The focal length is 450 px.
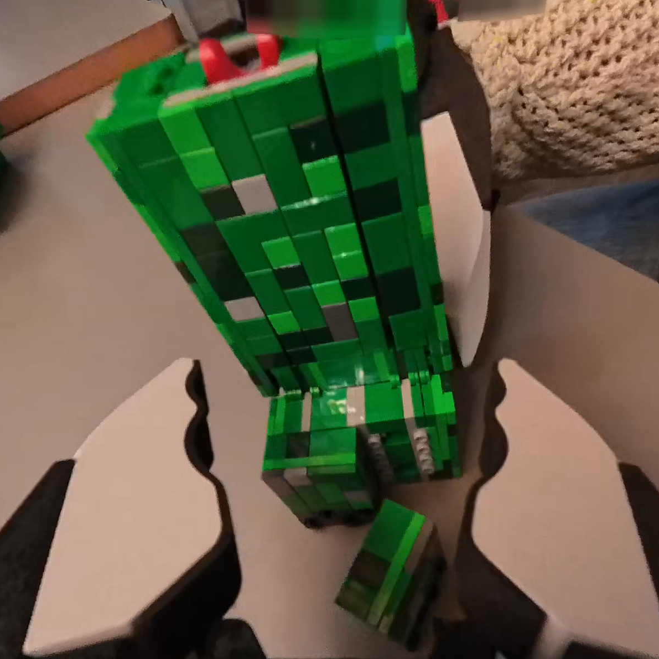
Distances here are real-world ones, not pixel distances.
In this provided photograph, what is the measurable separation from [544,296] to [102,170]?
0.44m

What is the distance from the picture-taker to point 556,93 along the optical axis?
28.4 cm

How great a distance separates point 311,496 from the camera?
146 mm

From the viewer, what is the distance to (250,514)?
0.19 metres

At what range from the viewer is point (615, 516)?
71mm

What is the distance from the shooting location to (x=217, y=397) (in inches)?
9.32

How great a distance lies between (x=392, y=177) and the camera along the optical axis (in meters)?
0.10

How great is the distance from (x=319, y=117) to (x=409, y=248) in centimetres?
3.6

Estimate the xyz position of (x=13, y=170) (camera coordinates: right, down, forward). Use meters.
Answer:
(-0.353, -0.172, 0.541)

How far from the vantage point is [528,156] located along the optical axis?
12.28 inches

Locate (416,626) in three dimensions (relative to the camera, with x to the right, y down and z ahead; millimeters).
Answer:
(29, 96, 132)

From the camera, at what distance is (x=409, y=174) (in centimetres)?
9.9

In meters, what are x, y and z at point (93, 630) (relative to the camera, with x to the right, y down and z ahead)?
(-0.031, 0.040, 0.055)

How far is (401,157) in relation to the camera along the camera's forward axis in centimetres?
9.7
